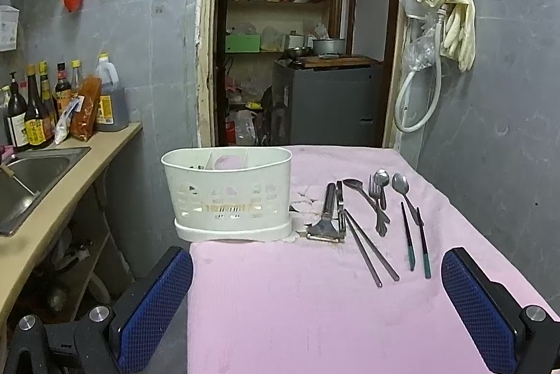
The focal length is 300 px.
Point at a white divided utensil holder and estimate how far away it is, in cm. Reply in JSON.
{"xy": [225, 193], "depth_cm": 38.8}
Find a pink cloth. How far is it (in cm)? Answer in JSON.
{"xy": [310, 362], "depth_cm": 25.9}
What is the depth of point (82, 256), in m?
0.729
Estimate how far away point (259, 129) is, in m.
1.972
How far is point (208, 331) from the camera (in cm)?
27.8
